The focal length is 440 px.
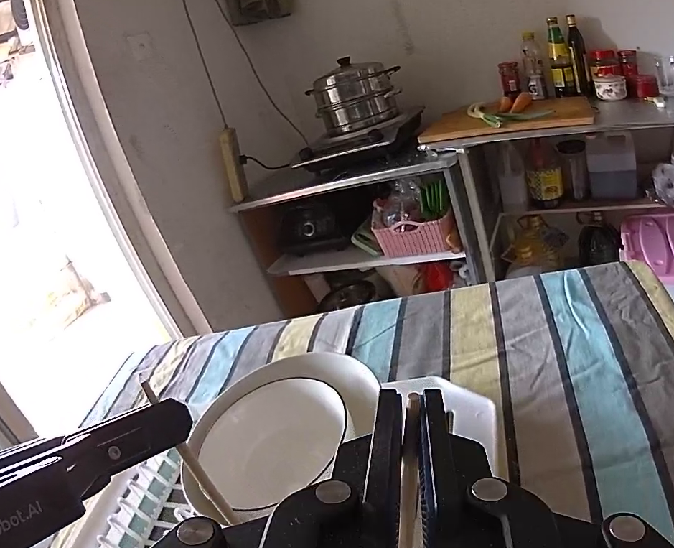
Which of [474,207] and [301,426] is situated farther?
[474,207]

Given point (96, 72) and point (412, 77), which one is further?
point (412, 77)

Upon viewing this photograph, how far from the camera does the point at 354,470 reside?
0.090 meters

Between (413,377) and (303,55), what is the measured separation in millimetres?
1449

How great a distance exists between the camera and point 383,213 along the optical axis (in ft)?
4.115

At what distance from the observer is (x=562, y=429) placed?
27.8 centimetres

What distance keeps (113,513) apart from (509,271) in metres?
1.261

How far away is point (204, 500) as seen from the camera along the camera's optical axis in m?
0.244

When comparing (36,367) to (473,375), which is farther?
(36,367)

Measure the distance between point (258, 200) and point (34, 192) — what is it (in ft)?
7.534

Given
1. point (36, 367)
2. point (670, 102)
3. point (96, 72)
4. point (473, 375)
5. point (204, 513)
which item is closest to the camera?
point (204, 513)

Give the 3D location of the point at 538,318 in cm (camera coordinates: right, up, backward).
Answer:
(19.4, -4.2, -39.4)

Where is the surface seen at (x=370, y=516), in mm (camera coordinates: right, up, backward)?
(5, -45, -73)

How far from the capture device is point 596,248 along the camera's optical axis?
1.273 metres

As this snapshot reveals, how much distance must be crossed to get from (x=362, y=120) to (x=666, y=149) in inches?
38.70

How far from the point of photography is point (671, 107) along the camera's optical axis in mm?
811

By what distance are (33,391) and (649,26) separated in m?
3.793

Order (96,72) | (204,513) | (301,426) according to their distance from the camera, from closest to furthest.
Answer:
1. (204,513)
2. (301,426)
3. (96,72)

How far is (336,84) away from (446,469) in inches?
49.86

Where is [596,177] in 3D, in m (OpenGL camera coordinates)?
(0.778, 0.307, -1.155)

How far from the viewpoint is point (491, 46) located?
4.017ft

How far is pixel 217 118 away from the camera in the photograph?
4.374 feet

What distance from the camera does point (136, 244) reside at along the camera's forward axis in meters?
1.195
